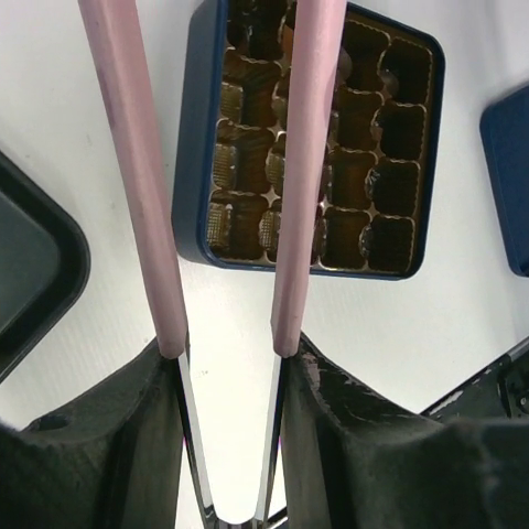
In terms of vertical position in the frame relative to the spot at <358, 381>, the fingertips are further up.
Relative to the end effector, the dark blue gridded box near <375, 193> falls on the right.
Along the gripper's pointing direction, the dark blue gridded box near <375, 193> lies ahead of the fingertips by 19.1 centimeters.
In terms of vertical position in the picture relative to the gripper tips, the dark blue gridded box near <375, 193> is further up.
